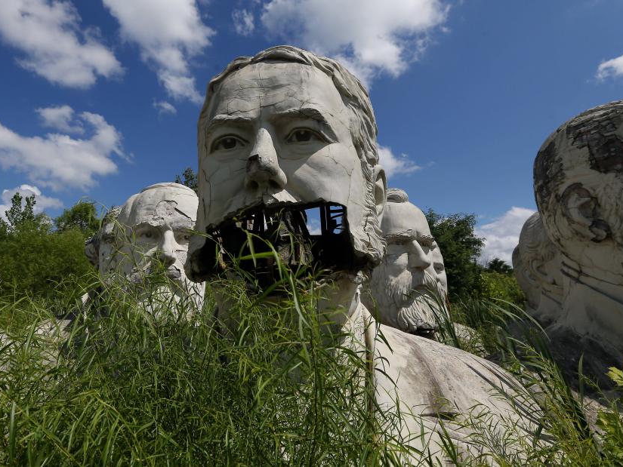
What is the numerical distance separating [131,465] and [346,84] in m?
1.76

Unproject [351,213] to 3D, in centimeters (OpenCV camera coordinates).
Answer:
(16, -8, 180)

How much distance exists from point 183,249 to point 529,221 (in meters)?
3.68

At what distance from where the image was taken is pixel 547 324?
378 centimetres

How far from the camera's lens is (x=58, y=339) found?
50.3 inches

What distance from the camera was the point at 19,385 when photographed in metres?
0.90

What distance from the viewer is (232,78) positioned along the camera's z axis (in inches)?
75.8

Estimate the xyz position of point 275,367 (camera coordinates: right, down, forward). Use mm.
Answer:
(-89, 330, 1114)

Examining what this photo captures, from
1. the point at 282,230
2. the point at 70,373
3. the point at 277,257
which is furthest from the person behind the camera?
the point at 282,230

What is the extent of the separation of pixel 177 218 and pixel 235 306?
3.17 meters

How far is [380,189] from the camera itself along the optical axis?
215 centimetres

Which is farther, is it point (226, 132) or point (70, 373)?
point (226, 132)

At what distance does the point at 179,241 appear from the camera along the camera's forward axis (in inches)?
160

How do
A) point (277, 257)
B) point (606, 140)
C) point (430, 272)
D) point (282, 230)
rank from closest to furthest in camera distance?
1. point (277, 257)
2. point (282, 230)
3. point (606, 140)
4. point (430, 272)

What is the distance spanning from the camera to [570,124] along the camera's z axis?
2.61 meters

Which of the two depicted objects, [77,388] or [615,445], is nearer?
[77,388]

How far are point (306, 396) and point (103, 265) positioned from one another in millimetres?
3703

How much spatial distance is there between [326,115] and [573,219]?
1.62m

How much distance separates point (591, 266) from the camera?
8.31 ft

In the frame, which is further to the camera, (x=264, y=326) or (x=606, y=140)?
(x=606, y=140)

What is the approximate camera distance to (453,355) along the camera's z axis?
2.01 metres

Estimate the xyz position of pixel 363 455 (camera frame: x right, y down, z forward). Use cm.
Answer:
(9, 37, 75)

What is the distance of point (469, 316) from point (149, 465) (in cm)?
395
